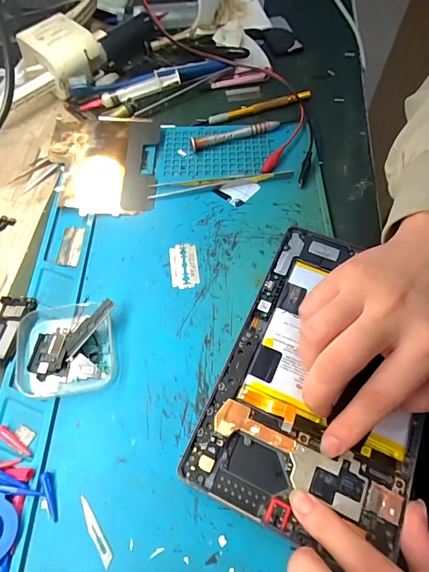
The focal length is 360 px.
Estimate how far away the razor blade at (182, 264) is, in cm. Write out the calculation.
Edges: (181, 244), (186, 289)
Physical span across the view ~ 3.7 cm
Span in the image = sqrt((186 - 181)**2 + (289 - 244)**2) = 45 px
Distance = focal length * physical span / span in the image = 360 * 3.7 / 45 = 29.6 cm
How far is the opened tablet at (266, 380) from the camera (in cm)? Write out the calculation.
Edges: (355, 247), (234, 511)
Physical span across the view ~ 19.9 cm
Span in the image = sqrt((355 - 234)**2 + (511 - 247)**2) = 290 px
Distance = focal length * physical span / span in the image = 360 * 19.9 / 290 = 24.7 cm
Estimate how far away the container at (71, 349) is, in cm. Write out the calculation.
Edges: (16, 349), (114, 349)
Physical span across the view ~ 7.0 cm
Span in the image = 114 - 16 = 98 px
Distance = focal length * physical span / span in the image = 360 * 7.0 / 98 = 25.7 cm
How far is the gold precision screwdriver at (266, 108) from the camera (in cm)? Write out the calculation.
Edges: (208, 121), (311, 93)
Physical span across the view ~ 11.5 cm
Span in the image = sqrt((311 - 208)**2 + (121 - 93)**2) = 107 px
Distance = focal length * physical span / span in the image = 360 * 11.5 / 107 = 38.7 cm
